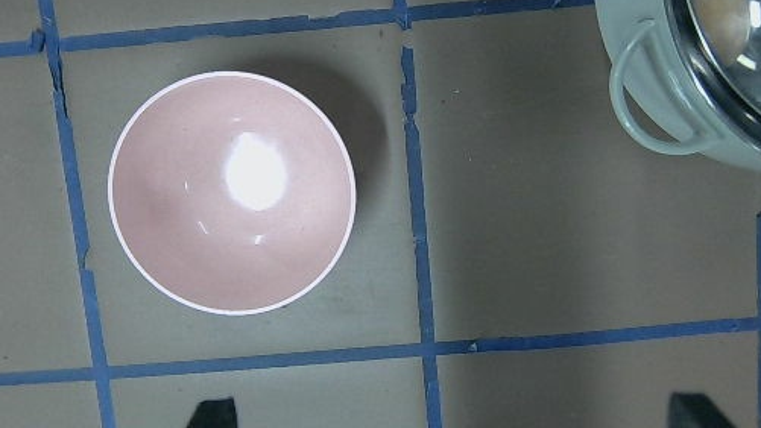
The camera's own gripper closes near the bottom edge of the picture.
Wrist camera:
Q: Which side of the fingers is the bowl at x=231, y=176 on, and how far over in centimetres? A rough figure will do. Tell me briefly.
A: Around 13 cm left.
Q: Estimate how much forward motion is left before the fingertips draw even with the bowl. (Unit: centimetres) A rough figure will do. Tell me briefly.
A: 33 cm ahead.
Q: What up/down adjustment of the end effector, in its own frame, centers it on the bowl in centimetres? A rough figure will do. Answer in a sentence.
A: Jog 1 cm up.
